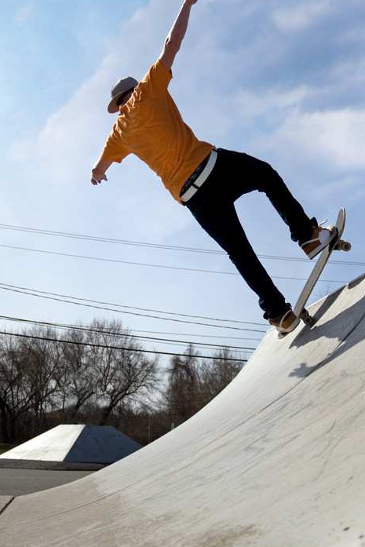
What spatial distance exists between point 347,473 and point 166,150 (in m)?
2.78

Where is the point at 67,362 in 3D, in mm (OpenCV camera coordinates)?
(-9261, 7130, 44036)

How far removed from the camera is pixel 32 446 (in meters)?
13.0

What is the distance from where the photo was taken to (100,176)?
4.18 m

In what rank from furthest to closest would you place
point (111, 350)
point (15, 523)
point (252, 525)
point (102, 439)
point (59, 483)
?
point (111, 350), point (102, 439), point (59, 483), point (15, 523), point (252, 525)

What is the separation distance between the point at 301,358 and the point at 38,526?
1.52 m

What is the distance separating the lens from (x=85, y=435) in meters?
12.1

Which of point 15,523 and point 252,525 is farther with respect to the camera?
point 15,523

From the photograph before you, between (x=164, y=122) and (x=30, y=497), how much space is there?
281cm

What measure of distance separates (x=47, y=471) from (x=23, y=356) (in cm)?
3439

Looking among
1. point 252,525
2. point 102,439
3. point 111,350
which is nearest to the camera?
point 252,525

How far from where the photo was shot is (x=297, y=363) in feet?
9.50

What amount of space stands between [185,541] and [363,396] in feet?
2.27

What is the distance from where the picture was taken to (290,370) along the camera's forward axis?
2938mm

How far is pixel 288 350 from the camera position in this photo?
3.57 metres

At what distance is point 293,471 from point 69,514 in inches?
54.5

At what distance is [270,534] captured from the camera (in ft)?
3.73

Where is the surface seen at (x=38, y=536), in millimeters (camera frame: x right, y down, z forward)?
(-534, 975, 2059)

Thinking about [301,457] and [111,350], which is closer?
[301,457]

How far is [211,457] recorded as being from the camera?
2.19m

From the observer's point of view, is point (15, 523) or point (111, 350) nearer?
point (15, 523)

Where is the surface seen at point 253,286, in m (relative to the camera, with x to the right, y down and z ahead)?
(0.49, 0.09, 3.73)

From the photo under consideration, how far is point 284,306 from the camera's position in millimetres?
3737
